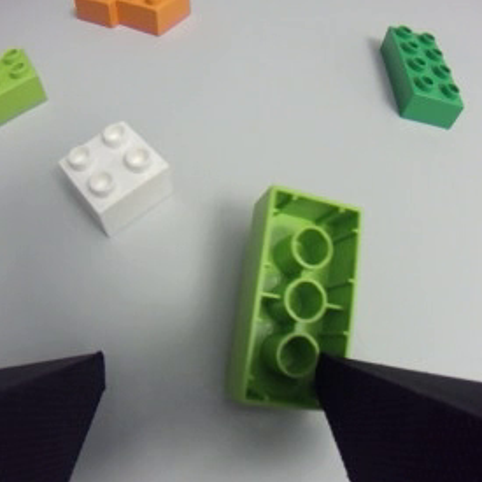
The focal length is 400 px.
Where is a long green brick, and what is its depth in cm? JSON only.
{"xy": [298, 263], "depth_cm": 11.8}
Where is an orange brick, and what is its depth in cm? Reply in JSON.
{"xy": [155, 7], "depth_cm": 18.6}
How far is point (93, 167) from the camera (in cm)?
14.0
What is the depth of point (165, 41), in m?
0.200
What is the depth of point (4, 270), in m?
0.143
